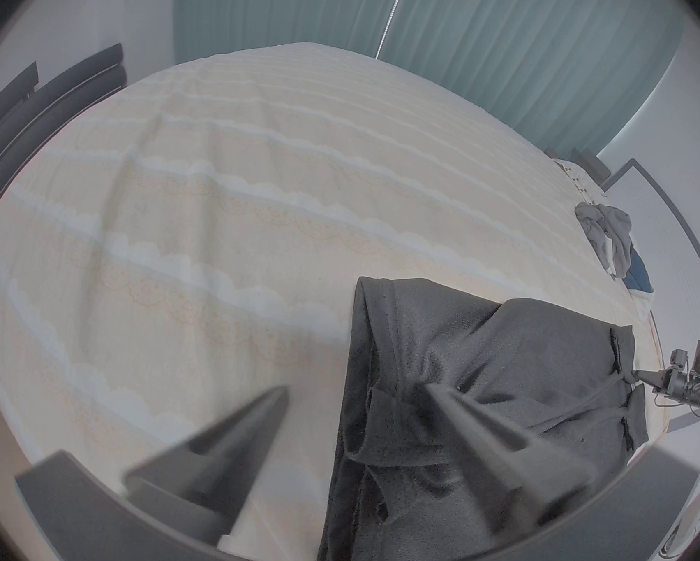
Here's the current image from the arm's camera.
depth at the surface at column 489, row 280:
15.9 centimeters
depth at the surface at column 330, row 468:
7.7 centimeters
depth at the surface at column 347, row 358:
10.5 centimeters
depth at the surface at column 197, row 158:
13.8 centimeters
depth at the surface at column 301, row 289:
11.4 centimeters
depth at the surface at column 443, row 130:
30.8 centimeters
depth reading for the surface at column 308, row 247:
12.8 centimeters
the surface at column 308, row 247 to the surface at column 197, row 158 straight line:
12.8 centimeters
